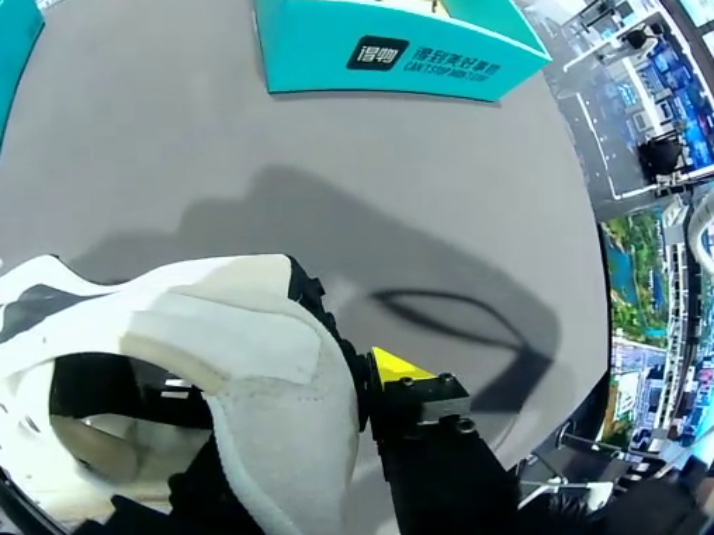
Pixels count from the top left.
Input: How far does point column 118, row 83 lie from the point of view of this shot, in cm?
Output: Roughly 21.9 centimeters
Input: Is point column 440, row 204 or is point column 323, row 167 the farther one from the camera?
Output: Point column 440, row 204
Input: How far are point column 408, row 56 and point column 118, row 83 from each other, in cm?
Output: Roughly 34.8 centimeters
